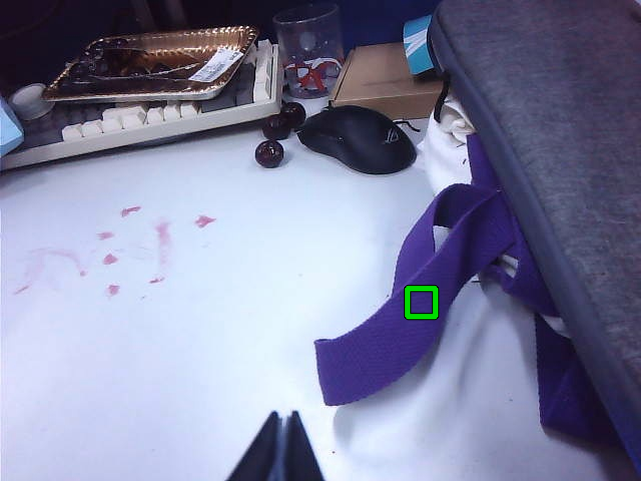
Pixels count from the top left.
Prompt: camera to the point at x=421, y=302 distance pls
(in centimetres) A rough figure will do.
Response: 22

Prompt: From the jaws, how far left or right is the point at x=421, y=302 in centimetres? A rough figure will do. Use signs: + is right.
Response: +5

